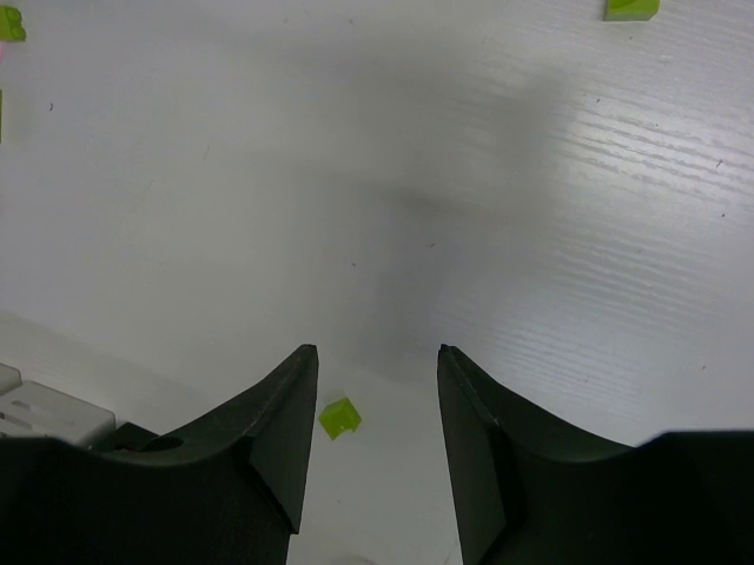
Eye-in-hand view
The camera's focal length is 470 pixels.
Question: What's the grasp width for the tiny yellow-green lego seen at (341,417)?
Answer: Somewhere near 0.021 m.

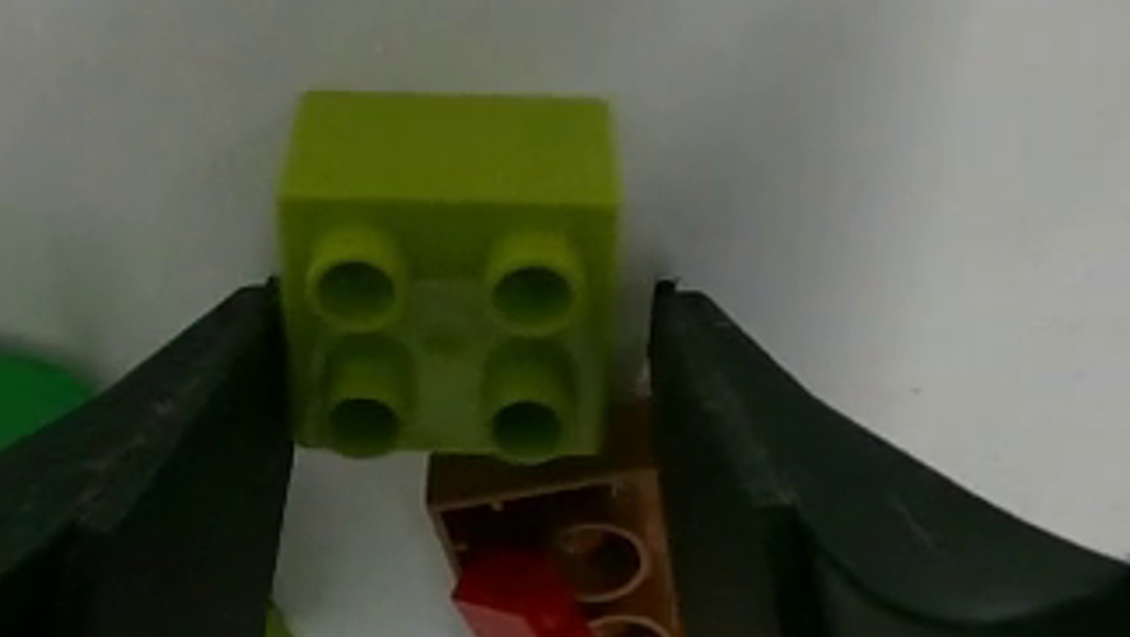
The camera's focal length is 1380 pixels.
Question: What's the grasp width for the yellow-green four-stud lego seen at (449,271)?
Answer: Somewhere near 0.031 m.

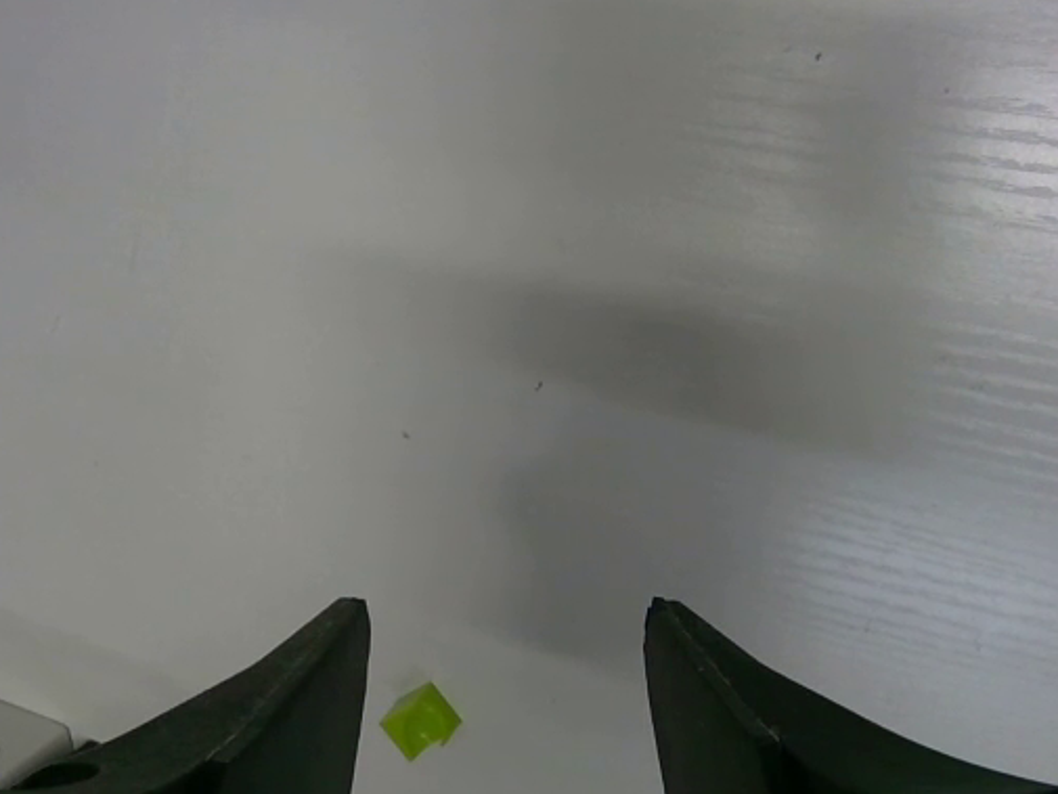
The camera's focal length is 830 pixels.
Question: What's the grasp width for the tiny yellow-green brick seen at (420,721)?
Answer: Somewhere near 0.020 m.

